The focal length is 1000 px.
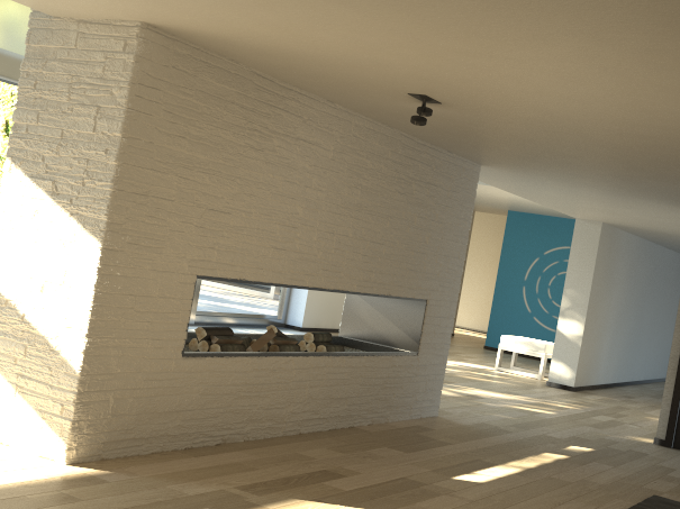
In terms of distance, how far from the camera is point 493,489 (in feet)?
17.3

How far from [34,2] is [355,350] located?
12.1 ft

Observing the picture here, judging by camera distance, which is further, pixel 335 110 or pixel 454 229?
pixel 454 229

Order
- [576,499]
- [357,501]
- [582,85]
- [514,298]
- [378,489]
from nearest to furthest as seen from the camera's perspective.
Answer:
[582,85]
[357,501]
[378,489]
[576,499]
[514,298]

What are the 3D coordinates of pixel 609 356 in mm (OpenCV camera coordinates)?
(3348, 1271, 12147)

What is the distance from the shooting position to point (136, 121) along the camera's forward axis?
176 inches

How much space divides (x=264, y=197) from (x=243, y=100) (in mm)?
548

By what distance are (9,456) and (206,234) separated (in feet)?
4.46

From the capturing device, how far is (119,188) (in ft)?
14.6

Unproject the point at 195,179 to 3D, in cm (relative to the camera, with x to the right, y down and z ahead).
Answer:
(-69, -36, 486)

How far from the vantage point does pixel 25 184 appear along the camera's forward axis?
469 centimetres

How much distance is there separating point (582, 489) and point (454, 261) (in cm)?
228

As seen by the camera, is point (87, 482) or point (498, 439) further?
point (498, 439)

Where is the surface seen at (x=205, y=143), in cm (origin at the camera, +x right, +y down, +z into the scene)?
(-65, -54, 489)

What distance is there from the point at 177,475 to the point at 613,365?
8855 millimetres

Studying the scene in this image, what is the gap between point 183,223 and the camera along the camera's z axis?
4832 millimetres

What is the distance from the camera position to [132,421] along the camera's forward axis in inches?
186

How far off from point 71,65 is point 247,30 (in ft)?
3.04

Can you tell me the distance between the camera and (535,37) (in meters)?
3.38

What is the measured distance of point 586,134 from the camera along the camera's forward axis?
5207 millimetres

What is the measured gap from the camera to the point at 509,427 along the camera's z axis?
7.60 metres

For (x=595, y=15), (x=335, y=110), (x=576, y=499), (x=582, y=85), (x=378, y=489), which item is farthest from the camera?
(x=335, y=110)
